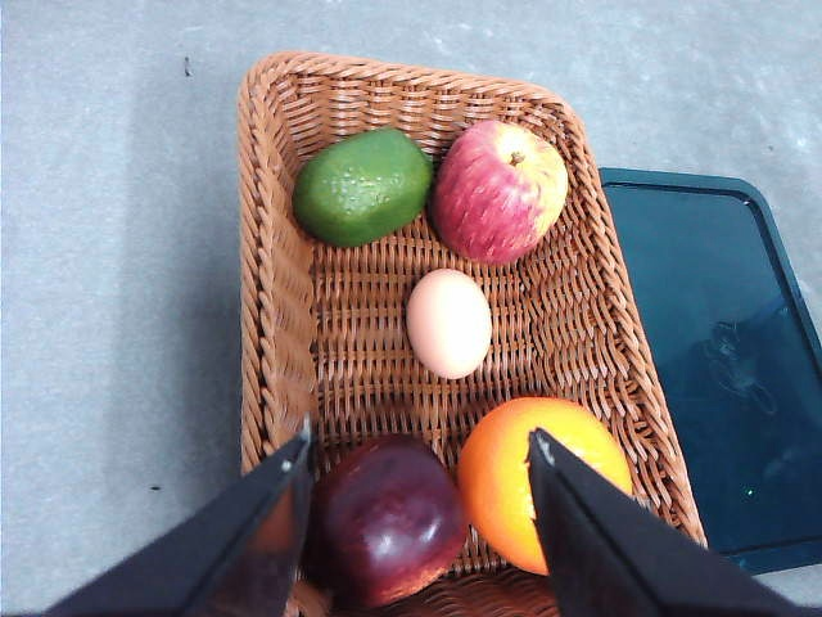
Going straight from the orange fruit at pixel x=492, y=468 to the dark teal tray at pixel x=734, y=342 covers 9.3 inches.
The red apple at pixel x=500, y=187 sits 11.6 inches from the camera.
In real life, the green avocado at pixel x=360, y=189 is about 3.0 inches long.
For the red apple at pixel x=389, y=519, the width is 2.6 inches.
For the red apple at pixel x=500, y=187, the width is 2.6 inches.
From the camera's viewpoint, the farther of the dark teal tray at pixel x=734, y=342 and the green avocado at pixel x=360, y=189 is the dark teal tray.
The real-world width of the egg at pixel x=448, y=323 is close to 1.7 inches.
